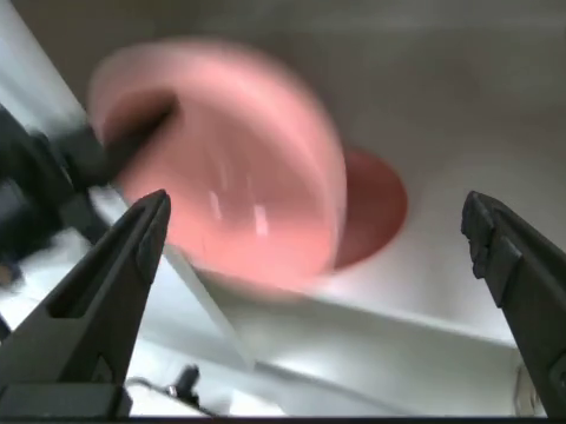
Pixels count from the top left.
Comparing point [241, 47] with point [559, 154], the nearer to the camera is point [559, 154].
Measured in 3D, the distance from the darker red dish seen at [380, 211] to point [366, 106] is sixteen centimetres.
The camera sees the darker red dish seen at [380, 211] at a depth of thirty-seven centimetres.
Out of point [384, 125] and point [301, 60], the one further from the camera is point [301, 60].
